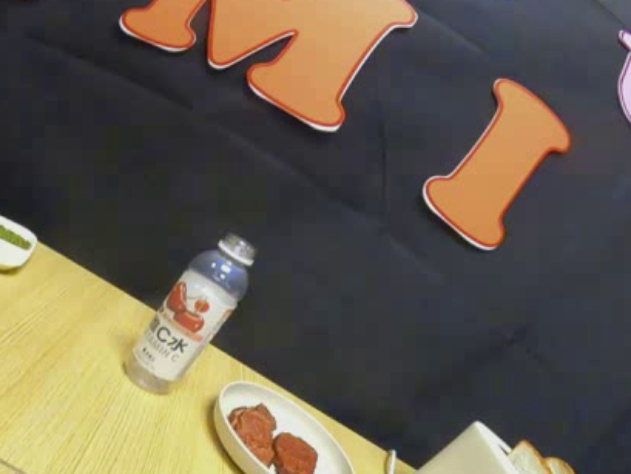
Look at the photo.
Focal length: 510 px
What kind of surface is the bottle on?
It is on a light wood-grain tabletop.
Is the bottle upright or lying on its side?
Upright
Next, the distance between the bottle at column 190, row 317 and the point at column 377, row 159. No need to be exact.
43 cm.
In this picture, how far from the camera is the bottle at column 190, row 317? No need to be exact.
46 cm.
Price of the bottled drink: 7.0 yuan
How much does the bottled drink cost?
The bottled drink costs 7.0 yuan.
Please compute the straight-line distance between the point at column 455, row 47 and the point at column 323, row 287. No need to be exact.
50 cm.
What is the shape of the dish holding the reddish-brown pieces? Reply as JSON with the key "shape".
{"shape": "oval"}
